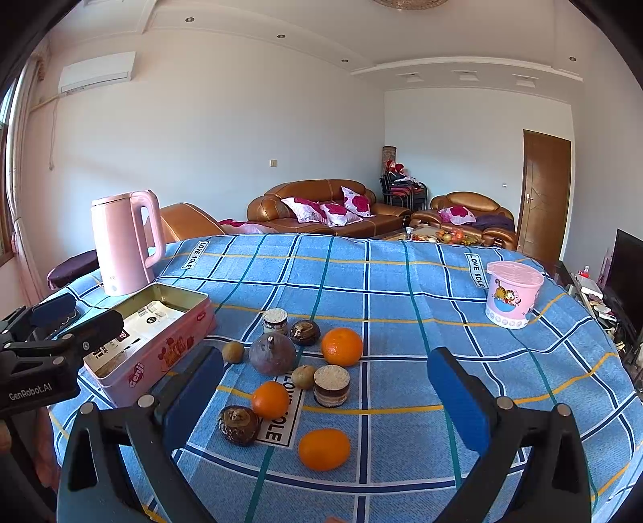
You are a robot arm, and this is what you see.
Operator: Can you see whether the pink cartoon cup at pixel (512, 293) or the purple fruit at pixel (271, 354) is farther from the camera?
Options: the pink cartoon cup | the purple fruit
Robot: the pink cartoon cup
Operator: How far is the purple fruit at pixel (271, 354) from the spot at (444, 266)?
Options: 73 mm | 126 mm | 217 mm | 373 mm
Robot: 373 mm
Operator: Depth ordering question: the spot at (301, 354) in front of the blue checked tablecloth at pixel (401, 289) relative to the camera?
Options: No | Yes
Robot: Yes
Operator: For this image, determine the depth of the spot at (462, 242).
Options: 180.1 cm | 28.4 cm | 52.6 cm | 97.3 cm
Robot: 180.1 cm
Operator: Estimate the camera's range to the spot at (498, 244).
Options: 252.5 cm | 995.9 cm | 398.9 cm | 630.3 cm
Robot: 252.5 cm
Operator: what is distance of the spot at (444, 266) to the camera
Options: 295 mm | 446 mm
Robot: 446 mm
